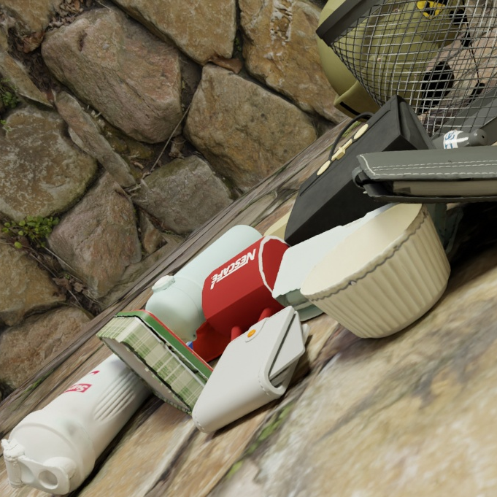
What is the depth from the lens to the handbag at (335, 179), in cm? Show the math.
Opposite edges: (415, 113), (290, 245)
Real size across the view: about 21.3 cm
Size in pixels = sqrt((415 - 290)^2 + (245 - 113)^2) = 182 px
Focal length: about 670 px
Depth = focal length * real size / size in pixels = 670 * 21.3 / 182 = 78.4 cm
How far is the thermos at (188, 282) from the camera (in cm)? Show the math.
Opposite edges: (244, 224), (173, 332)
Real size across the view: about 15.9 cm
Size in pixels = sqrt((244 - 173)^2 + (332 - 224)^2) = 129 px
Depth = focal length * real size / size in pixels = 670 * 15.9 / 129 = 82.6 cm
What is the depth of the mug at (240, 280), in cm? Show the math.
Opposite edges: (202, 306), (289, 247)
Real size across the view: about 11.6 cm
Size in pixels = sqrt((289 - 202)^2 + (306 - 247)^2) = 105 px
Depth = focal length * real size / size in pixels = 670 * 11.6 / 105 = 74.0 cm
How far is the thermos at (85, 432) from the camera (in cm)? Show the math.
Opposite edges: (12, 487), (131, 369)
Real size across the view: about 19.7 cm
Size in pixels = sqrt((131 - 12)^2 + (487 - 369)^2) = 168 px
Depth = focal length * real size / size in pixels = 670 * 19.7 / 168 = 78.6 cm
